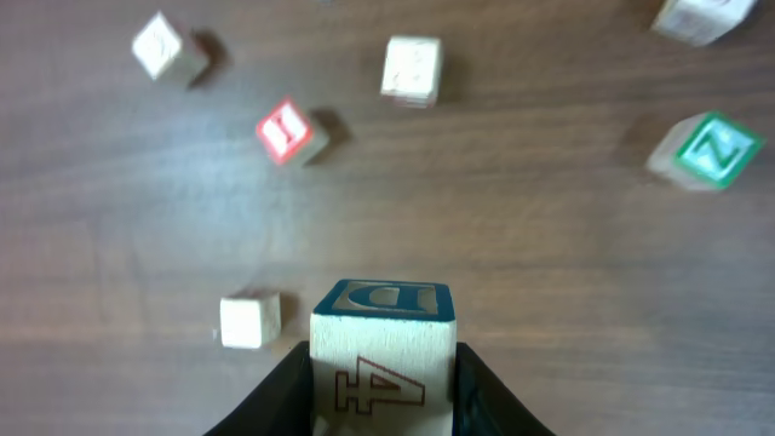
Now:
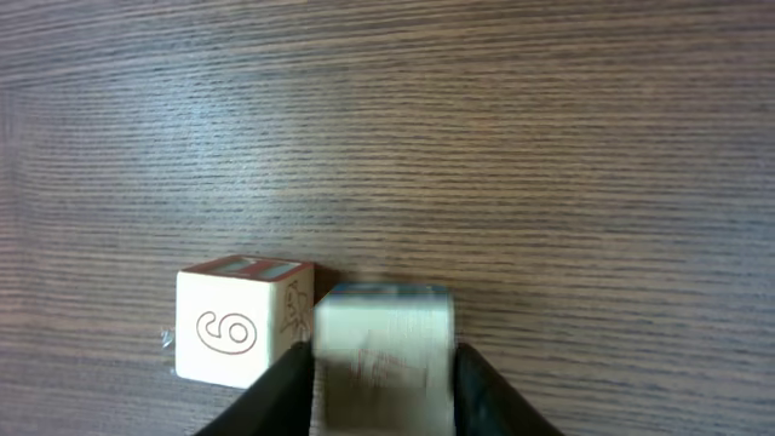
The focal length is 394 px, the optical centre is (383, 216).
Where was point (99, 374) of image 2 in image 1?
[183, 353]
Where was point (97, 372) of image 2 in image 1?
[182, 352]
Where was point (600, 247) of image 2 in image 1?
[400, 277]
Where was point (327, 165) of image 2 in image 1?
[283, 247]
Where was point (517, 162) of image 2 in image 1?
[363, 242]
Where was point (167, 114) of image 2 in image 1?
[209, 226]
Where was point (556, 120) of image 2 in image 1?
[377, 223]
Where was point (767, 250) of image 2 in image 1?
[464, 273]
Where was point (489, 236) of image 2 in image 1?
[355, 275]
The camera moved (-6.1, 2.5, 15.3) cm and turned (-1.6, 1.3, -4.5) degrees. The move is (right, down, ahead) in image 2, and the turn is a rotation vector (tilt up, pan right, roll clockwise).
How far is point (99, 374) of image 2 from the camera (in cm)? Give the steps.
Match in image 1: (183, 353)
Lens distortion: small
Corrected for the turn = (183, 353) rotated by (1.6, -1.3, 4.5) degrees = (164, 326)
Shift in x = 164 - 99 = 65 px
Pixels from centre = 164 - 383 = -219 px
Depth = (focal length · move right - pixels from centre · move ahead) / shift = (394 · (-6.1) - (-219) · 15.3) / 65 = (-2403.4 - (-3350.7)) / 65 = 947.3 / 65 = 14.6 cm
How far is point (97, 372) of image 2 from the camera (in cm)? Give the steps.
Match in image 1: (182, 352)
Lens distortion: small
Corrected for the turn = (182, 352) rotated by (1.6, -1.3, 4.5) degrees = (163, 325)
Shift in x = 163 - 97 = 66 px
Pixels from centre = 163 - 383 = -220 px
Depth = (focal length · move right - pixels from centre · move ahead) / shift = (394 · (-6.1) - (-220) · 15.3) / 66 = (-2403.4 - (-3366)) / 66 = 962.6 / 66 = 14.6 cm
